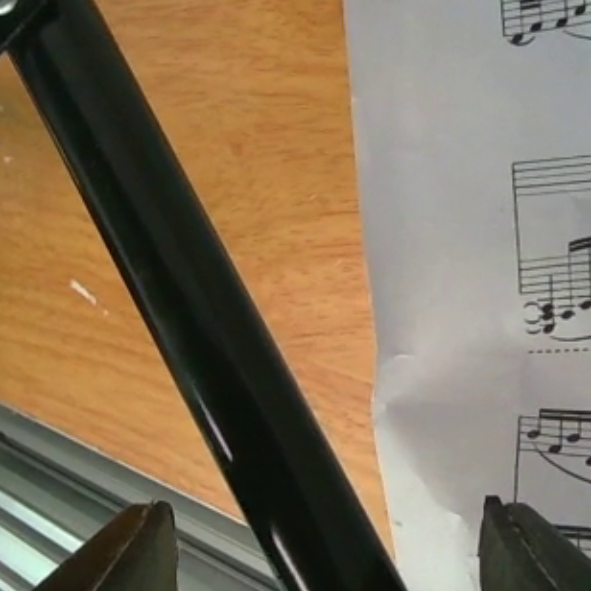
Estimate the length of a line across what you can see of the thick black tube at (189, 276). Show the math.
Actual span ≈ 1.2 cm
Edge pixels: (139, 304), (227, 257)
Span in pixels = √((227 − 139)² + (304 − 257)²) = 100 px
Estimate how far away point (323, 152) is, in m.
0.17
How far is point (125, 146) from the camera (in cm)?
8.8
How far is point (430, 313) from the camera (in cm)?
15.0
